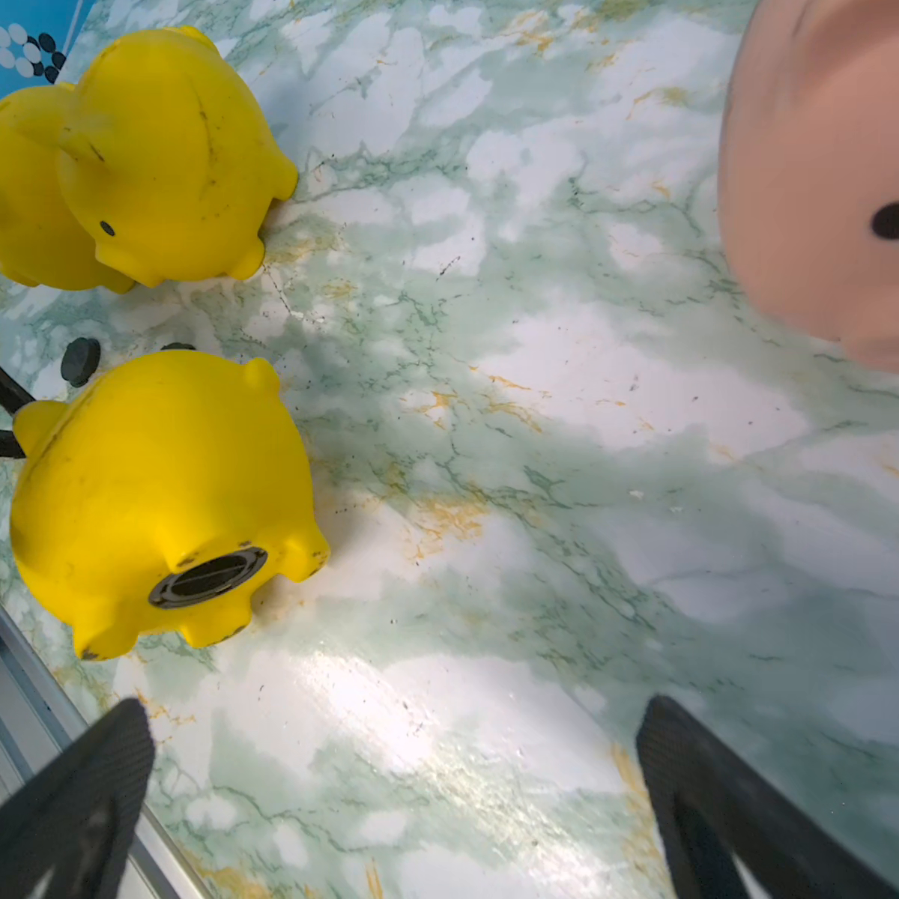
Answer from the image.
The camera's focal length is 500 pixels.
Query: Check the distance from my fingertips to the loose black disc near x=82, y=358. (in cm)
Result: 34.0 cm
Query: How far does the arm still need to advance before the fingertips are even with the pink piggy bank near x=896, y=180, in cm?
Result: 4.6 cm
Query: how much do we translate the arm in the plane at right angles to the fingers to target the pink piggy bank near x=896, y=180
(in cm)
Result: 9.9 cm to the right, then 8.7 cm up
